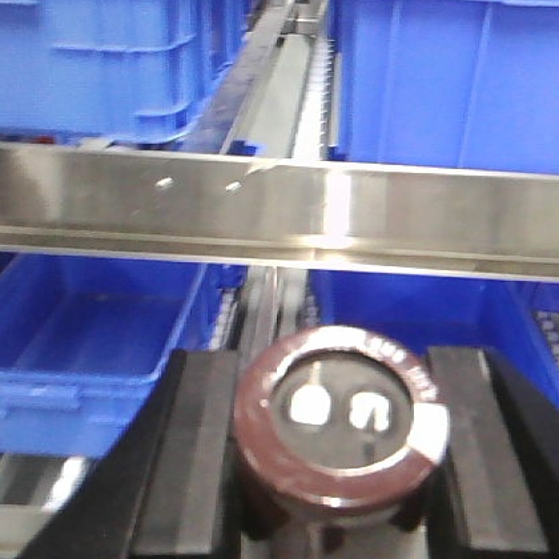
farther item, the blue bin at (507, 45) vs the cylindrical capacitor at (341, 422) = blue bin
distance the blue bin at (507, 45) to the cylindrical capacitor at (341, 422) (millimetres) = 456
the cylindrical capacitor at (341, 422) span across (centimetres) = 2.8
